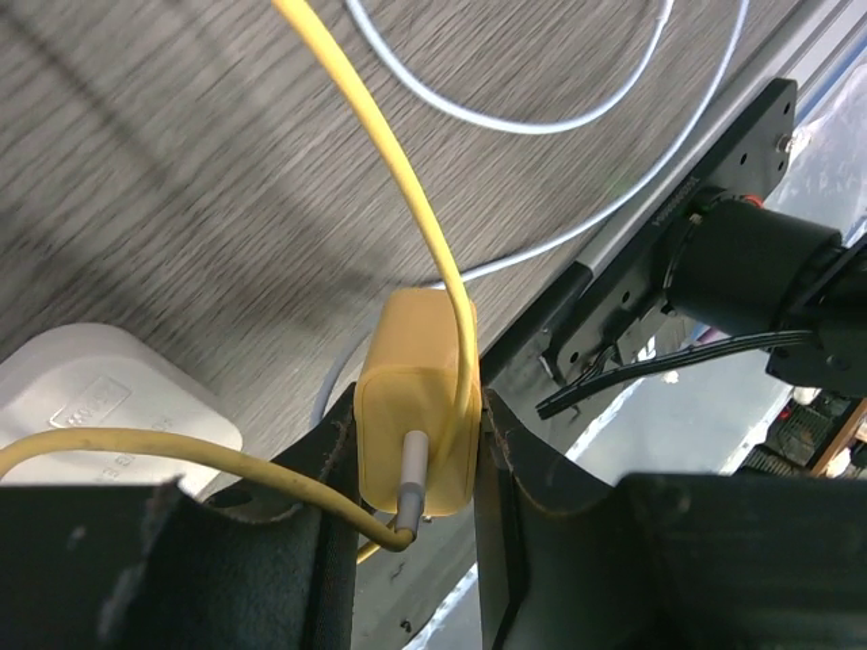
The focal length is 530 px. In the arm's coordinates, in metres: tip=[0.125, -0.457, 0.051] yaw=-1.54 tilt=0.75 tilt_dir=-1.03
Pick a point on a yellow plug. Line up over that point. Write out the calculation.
Yellow plug: pixel (404, 392)
Where the gripper would land: (354, 341)
Error right in the image ≈ -0.021 m, after correcting for the viewing angle (in raw pixels, the point is right of the landing spot)
Error up in the image ≈ 0.023 m, after correcting for the viewing angle (in raw pixels, the point is below the landing spot)
Image right, in the arm's axes = (cos(yaw), sin(yaw)) = (cos(-1.54), sin(-1.54)) = (0.031, -1.000)
Image up, in the arm's axes = (-sin(yaw), cos(yaw)) = (1.000, 0.031)
Move = error right · image right + error up · image up = -0.021 · (0.031, -1.000) + 0.023 · (1.000, 0.031) = (0.022, 0.022) m
New position = tip + move = (0.125, -0.457) + (0.022, 0.022) = (0.147, -0.435) m
Distance to move = √(0.022² + 0.022²) = 0.031 m
Lined up already (within 0.02 m)? 0.031 ≥ 0.02, so no
